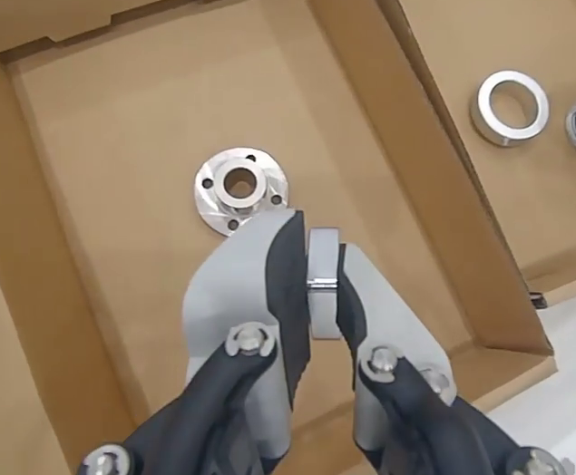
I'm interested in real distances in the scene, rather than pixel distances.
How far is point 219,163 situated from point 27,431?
0.551ft

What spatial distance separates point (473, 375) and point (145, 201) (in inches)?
8.12

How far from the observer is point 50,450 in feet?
0.570

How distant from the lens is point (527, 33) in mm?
313

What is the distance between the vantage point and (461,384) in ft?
0.693

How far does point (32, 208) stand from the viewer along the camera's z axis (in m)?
0.228

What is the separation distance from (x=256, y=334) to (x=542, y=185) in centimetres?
27.2

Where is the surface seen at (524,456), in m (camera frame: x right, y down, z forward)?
(0.042, 0.039, 0.073)

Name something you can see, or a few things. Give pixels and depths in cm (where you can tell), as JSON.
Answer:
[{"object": "silver flange", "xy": [240, 193], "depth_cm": 26.8}, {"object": "small metal ring", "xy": [322, 291]}]

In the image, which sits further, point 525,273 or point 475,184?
point 525,273

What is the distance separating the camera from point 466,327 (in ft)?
0.858

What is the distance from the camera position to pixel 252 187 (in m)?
0.269

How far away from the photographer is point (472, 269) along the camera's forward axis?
24.0 cm

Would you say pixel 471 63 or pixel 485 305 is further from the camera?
pixel 471 63

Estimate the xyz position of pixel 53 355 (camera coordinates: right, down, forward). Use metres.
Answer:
(-0.105, 0.053, 0.192)

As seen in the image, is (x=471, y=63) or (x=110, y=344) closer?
(x=110, y=344)

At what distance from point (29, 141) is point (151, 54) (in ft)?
0.302

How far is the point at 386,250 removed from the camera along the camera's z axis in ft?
0.877
